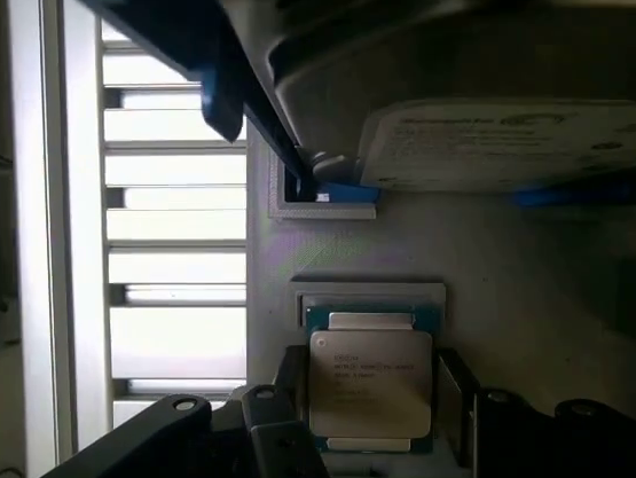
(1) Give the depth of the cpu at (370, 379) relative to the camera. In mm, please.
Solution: 139 millimetres
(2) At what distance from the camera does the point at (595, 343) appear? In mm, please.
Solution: 171 millimetres
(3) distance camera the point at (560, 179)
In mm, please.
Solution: 124 millimetres
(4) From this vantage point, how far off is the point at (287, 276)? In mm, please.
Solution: 177 millimetres
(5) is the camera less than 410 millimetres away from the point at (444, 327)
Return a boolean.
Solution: true
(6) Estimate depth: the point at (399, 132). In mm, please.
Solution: 69 millimetres
